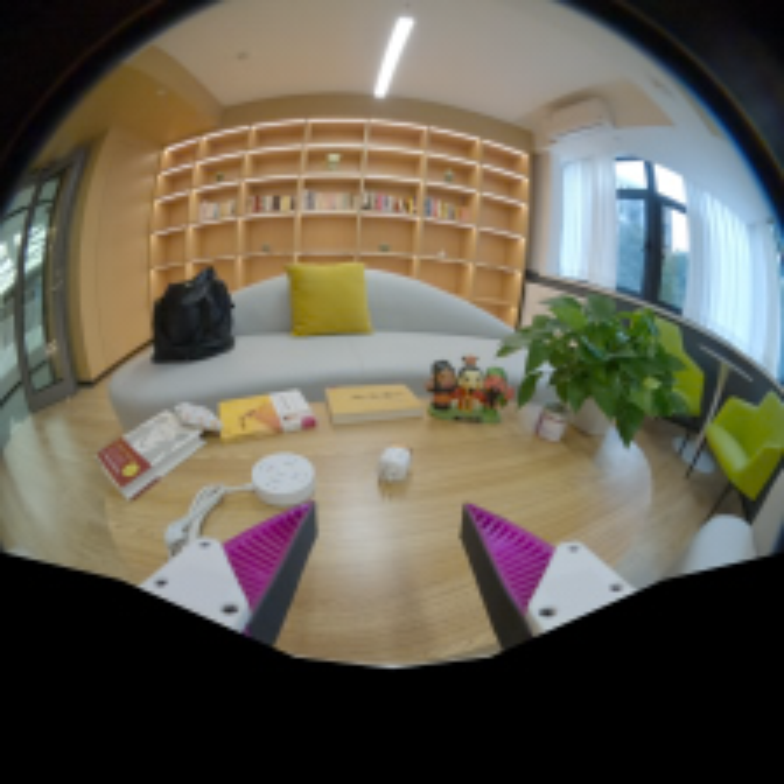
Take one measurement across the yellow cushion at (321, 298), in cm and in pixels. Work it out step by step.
Real size ≈ 35.6 cm
Endpoints: (293, 300), (367, 295)
Size in the image = √((367 − 293)² + (300 − 295)²) = 74 px
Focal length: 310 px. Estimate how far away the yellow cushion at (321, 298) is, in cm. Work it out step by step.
Depth = focal length × real size / size in the image = 310 × 35.6 / 74 = 149.1 cm
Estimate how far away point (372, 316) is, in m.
1.55
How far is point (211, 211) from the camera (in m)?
2.17
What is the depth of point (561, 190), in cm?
234.6
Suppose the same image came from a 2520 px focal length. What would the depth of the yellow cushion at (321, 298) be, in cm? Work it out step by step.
Depth = focal length × real size / size in the image = 2520 × 35.6 / 74 = 1212.3 cm
